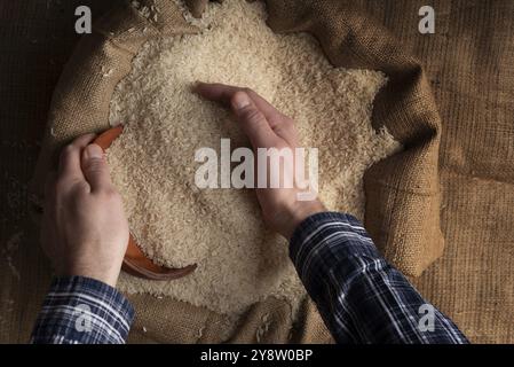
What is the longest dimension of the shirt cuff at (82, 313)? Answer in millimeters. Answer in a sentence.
At full length, the shirt cuff at (82, 313) measures close to 115 mm.
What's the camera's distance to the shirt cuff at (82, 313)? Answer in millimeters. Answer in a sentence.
Looking through the camera, the shirt cuff at (82, 313) is about 1109 mm away.
